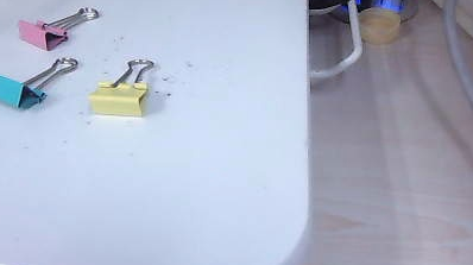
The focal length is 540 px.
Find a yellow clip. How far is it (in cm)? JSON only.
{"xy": [118, 98], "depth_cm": 25.9}
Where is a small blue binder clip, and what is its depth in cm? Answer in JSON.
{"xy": [20, 95], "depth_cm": 26.3}
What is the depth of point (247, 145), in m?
0.239
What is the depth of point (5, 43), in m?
0.324
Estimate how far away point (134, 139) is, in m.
0.247
